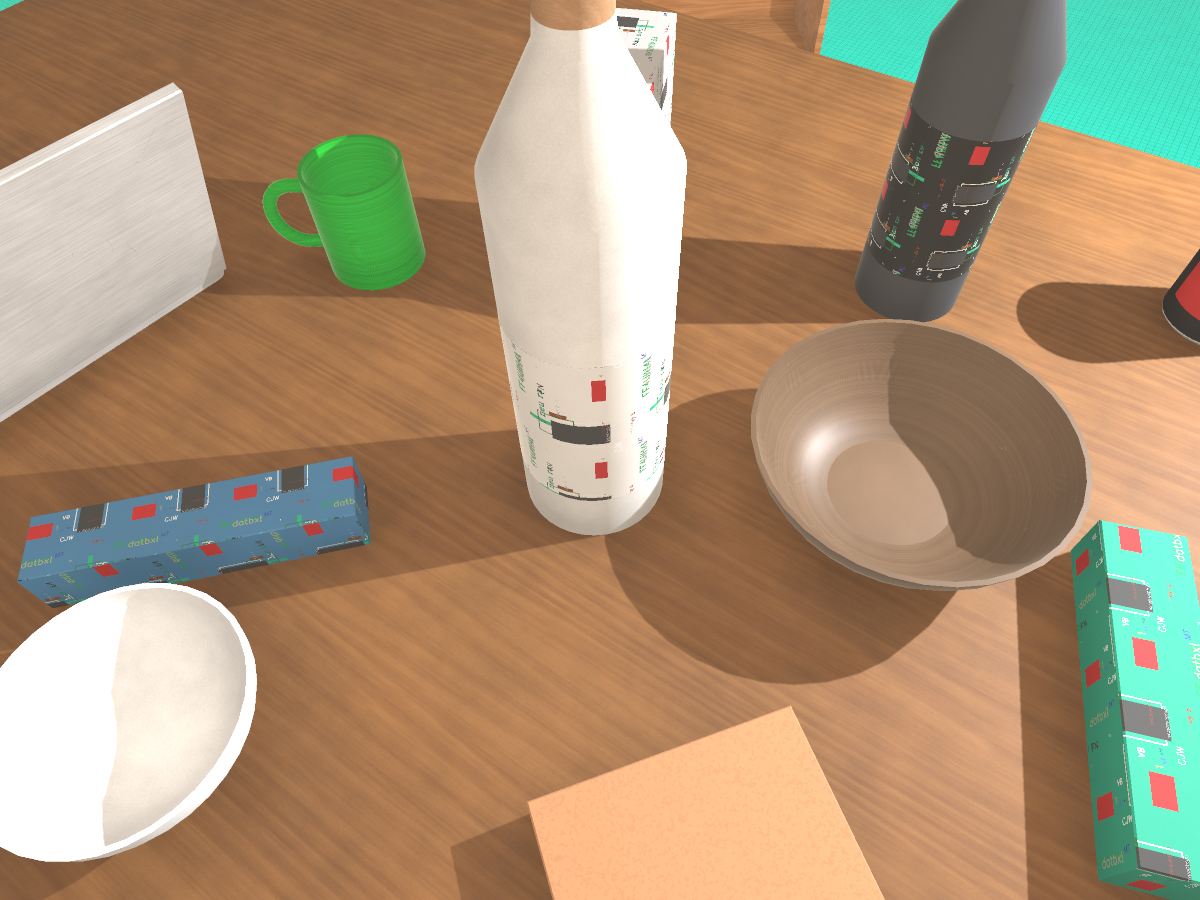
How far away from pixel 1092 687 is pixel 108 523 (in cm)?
55.1

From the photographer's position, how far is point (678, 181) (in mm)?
323

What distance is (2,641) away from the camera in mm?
465

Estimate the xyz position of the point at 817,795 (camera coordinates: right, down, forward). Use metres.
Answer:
(0.103, 0.164, 0.384)

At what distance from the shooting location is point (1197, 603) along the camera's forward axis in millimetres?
424

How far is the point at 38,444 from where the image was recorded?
548mm

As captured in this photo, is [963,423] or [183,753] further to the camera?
[963,423]

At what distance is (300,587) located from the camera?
48.1cm

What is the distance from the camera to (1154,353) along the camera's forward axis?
57.5 centimetres

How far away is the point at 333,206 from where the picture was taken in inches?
22.27

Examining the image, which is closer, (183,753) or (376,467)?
(183,753)

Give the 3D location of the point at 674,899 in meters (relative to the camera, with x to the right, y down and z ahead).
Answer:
(0.033, 0.200, 0.360)

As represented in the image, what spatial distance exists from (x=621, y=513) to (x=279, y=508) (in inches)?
7.88

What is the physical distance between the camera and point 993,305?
60.6 centimetres

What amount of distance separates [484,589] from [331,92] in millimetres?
571

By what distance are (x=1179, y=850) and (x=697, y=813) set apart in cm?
21.1

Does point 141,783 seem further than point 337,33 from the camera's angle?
No
